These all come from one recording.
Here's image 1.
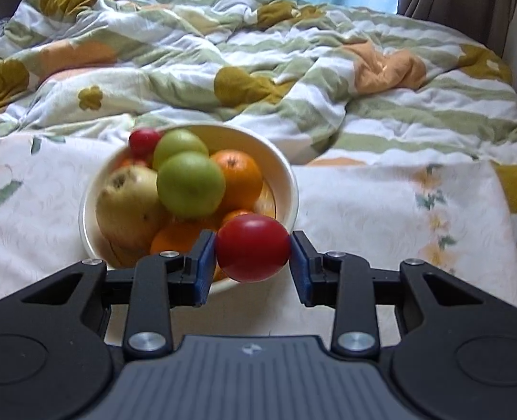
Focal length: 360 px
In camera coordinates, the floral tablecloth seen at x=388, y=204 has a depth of 32.8 centimeters.
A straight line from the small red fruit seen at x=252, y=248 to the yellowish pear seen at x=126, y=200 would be 16.7 centimeters long.
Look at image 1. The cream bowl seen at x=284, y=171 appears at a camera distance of 31.5 centimeters.
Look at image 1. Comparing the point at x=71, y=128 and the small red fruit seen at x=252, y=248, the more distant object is the point at x=71, y=128.
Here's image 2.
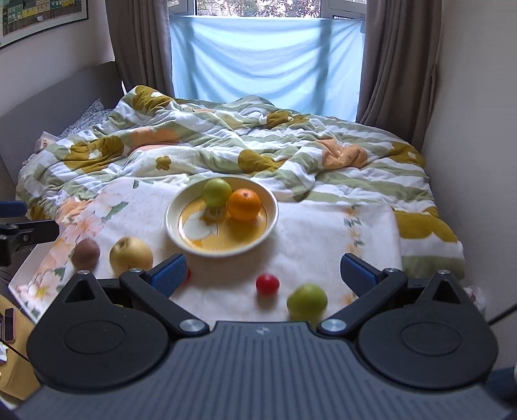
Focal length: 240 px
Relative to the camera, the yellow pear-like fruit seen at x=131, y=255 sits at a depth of 29.8 centimeters.
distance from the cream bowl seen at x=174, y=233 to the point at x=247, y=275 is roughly 13.6 centimeters
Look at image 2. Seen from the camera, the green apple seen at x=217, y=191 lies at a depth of 41.6 centimeters.
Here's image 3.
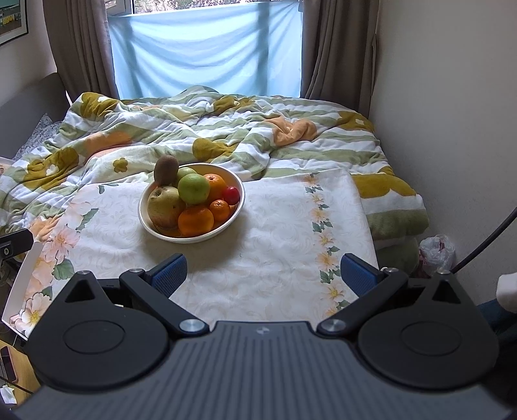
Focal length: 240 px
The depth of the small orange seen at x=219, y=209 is 38.7 centimeters.
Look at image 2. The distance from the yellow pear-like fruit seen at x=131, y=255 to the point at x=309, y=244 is 27.6 centimeters.
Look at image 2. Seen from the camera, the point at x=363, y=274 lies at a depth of 10.4 centimeters.
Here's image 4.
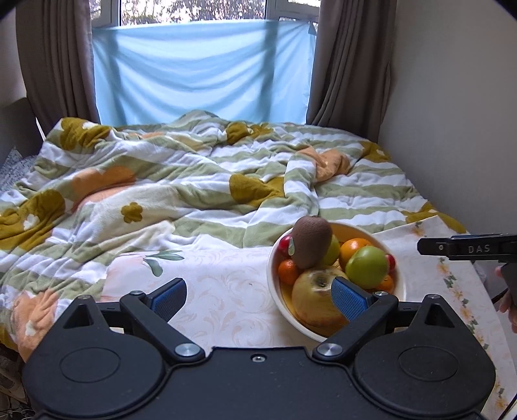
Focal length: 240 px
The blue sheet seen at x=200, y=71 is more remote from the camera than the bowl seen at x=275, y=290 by 84.4 centimeters.
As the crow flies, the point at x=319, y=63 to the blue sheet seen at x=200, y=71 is 64.7 centimeters.
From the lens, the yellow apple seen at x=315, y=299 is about 23.6 centimeters away.
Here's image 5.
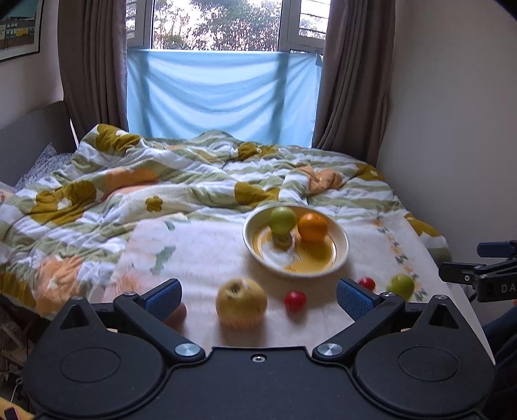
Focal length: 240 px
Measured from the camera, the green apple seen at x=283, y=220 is 43.8 centimeters away.
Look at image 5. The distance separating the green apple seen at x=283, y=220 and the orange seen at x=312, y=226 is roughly 5.5 centimeters.
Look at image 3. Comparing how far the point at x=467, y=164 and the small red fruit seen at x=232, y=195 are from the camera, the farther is the point at x=467, y=164.
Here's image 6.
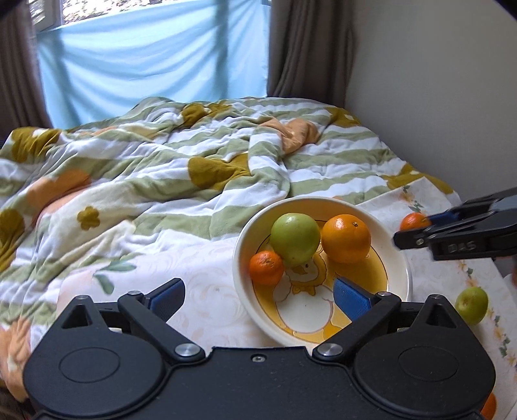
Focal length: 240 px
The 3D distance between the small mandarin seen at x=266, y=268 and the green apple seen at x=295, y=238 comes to 4.1 centimeters.
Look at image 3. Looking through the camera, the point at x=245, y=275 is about 33.9 centimeters away.
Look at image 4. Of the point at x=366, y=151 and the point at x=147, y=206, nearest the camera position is the point at x=147, y=206.
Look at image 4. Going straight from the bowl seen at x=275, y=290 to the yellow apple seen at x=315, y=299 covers 5.0 centimeters.
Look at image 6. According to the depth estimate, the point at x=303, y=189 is 63.7 centimeters from the camera.
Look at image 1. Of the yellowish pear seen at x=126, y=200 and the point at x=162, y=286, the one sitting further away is the yellowish pear seen at x=126, y=200.
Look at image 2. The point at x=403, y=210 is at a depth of 69.1 centimeters.
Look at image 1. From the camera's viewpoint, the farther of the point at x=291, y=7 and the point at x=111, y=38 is the point at x=291, y=7.
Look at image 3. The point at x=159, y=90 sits 144.0 centimeters from the camera.
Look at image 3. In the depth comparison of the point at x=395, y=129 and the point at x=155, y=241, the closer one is the point at x=155, y=241.
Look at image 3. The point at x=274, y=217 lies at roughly 42.2 centimeters from the camera.
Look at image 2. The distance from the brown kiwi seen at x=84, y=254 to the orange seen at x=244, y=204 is 28.9 centimeters.
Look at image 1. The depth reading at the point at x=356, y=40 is 82.6 centimeters.
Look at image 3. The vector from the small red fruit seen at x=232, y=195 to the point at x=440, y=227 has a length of 76.6 centimeters.
